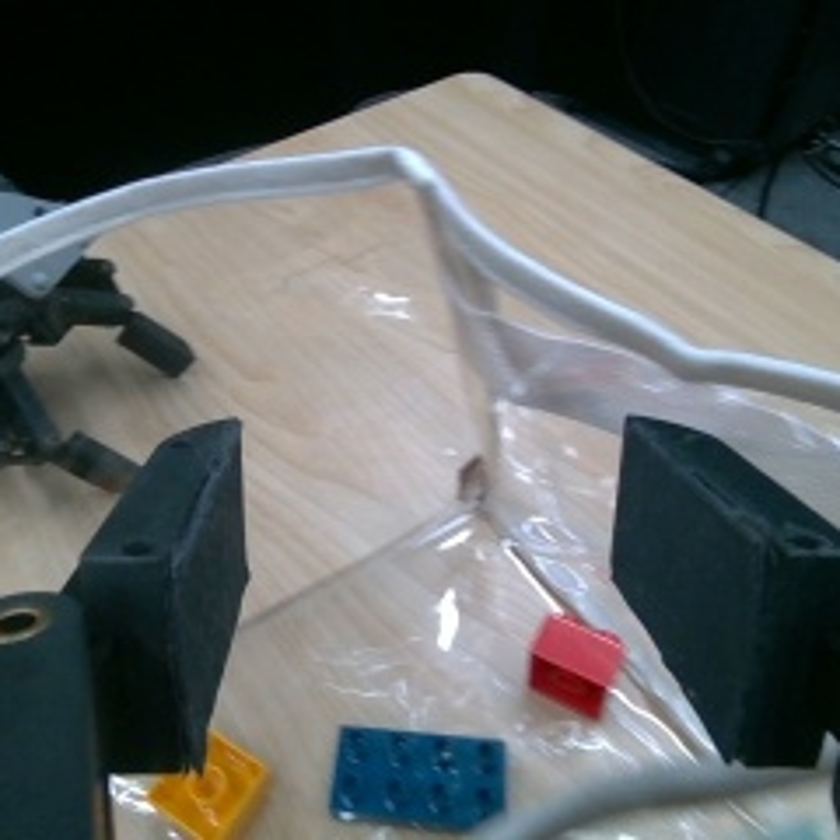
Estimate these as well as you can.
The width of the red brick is 3.0 centimeters.
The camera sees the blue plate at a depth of 27.6 centimeters.
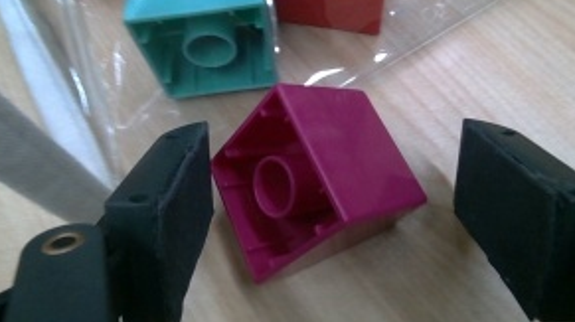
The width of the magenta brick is 3.9 centimeters.
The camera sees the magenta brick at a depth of 7.8 centimeters.
